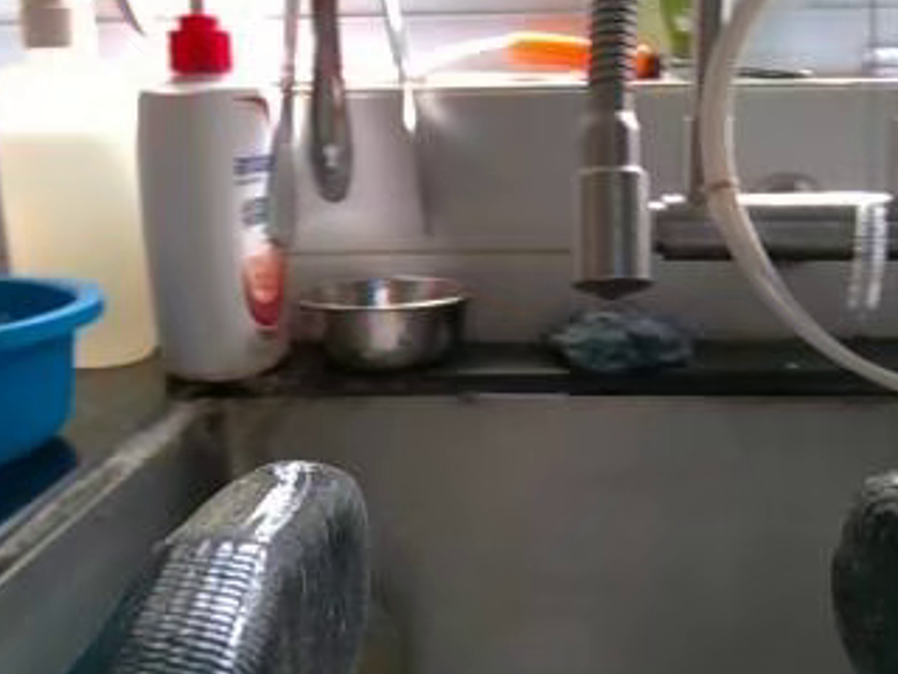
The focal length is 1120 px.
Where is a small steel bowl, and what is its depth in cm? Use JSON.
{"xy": [385, 321], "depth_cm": 52.8}
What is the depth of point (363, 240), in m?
0.57
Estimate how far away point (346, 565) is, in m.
0.10
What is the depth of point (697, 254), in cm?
52.3
